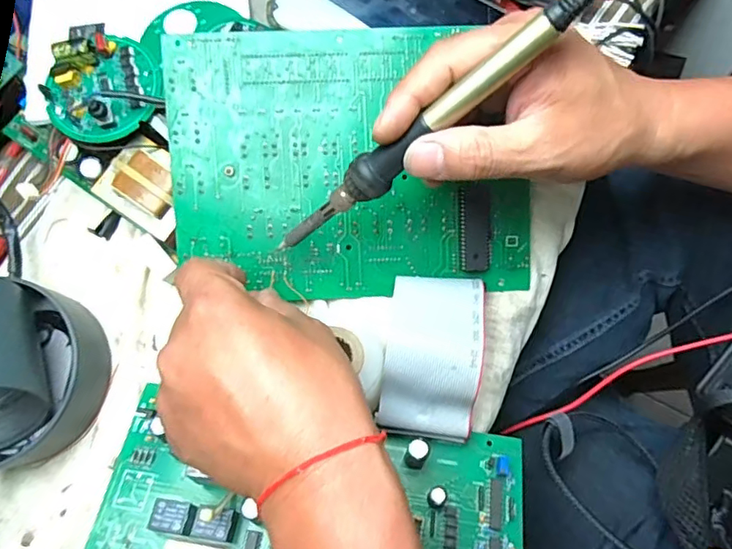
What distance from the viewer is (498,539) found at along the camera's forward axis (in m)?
0.281

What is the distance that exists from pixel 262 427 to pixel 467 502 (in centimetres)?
14.6

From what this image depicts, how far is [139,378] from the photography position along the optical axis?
0.320 meters

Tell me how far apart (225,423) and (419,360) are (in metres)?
0.110

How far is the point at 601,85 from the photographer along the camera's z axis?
0.764 feet

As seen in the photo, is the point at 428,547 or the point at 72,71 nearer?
the point at 428,547

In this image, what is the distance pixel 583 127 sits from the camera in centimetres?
23.6

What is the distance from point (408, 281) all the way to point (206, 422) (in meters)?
0.136

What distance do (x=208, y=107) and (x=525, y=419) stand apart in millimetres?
334

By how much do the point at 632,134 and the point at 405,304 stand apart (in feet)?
0.459

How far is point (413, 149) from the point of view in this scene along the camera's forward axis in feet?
0.773

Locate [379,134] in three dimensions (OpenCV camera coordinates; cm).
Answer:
(0.6, -6.4, 23.9)

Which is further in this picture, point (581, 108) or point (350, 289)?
point (350, 289)

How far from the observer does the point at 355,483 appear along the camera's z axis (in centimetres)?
20.0

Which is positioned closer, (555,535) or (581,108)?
(581,108)

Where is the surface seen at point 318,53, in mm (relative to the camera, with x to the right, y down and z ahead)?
(-28, -131, 308)

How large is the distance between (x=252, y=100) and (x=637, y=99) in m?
0.207

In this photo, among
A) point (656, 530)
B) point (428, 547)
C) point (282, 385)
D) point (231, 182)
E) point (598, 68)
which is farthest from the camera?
point (656, 530)

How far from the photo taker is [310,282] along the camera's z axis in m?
0.323

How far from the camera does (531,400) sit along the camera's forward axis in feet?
1.381

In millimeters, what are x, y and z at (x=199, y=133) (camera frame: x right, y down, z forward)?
(-99, -84, 309)

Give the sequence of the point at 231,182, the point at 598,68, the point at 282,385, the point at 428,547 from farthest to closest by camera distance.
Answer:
1. the point at 231,182
2. the point at 428,547
3. the point at 598,68
4. the point at 282,385

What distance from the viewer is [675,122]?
0.827 feet
